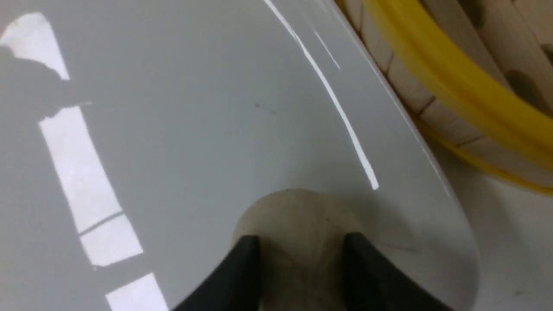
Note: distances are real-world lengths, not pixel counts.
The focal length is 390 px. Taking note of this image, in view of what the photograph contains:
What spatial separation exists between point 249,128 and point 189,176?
3.4 cm

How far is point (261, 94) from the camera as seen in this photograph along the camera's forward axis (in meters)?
0.169

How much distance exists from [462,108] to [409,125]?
0.149 feet

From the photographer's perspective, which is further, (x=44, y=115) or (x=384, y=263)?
(x=44, y=115)

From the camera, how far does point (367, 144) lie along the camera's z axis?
0.155 metres

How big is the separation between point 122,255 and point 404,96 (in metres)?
0.138

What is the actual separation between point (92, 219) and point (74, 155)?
3.1cm

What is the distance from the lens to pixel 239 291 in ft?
0.278

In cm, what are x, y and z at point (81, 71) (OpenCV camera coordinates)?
(-9.6, -4.3, 18.6)

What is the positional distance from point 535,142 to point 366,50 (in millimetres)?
72

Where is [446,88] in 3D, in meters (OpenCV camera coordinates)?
(0.043, -0.020, 0.104)

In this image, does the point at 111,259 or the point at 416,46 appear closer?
the point at 416,46

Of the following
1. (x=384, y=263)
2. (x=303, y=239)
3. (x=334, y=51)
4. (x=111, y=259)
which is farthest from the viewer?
(x=111, y=259)

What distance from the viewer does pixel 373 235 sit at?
0.154 metres

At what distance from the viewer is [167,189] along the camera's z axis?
176mm

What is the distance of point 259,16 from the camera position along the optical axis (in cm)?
16.8

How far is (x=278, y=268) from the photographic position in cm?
11.3

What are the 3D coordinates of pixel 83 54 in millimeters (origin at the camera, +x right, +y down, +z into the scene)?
(-95, -51, 186)

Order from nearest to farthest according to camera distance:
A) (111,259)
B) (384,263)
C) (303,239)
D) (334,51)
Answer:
(384,263) < (303,239) < (334,51) < (111,259)

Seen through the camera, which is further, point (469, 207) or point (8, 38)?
point (8, 38)

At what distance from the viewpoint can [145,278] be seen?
6.88 inches

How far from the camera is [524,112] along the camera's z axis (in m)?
0.099

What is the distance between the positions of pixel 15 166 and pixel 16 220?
26mm
